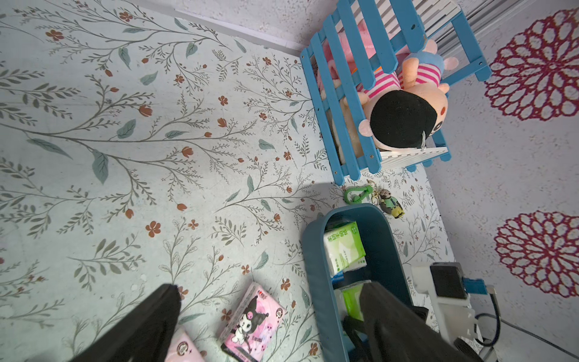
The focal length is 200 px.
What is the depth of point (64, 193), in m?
0.220
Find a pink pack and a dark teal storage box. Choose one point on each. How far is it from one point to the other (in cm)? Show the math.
Pink pack: at (246, 335), depth ≈ 23.9 cm
Dark teal storage box: at (383, 270), depth ≈ 37.5 cm
Difference in the image plane ≈ 23.5 cm
Depth difference = 37.5 - 23.9 = 13.6 cm
Straight-line distance = √(difference in the image plane² + depth difference²) = √(23.5² + 13.6²) = 27.2 cm
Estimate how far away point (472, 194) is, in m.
0.565
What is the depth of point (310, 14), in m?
0.450
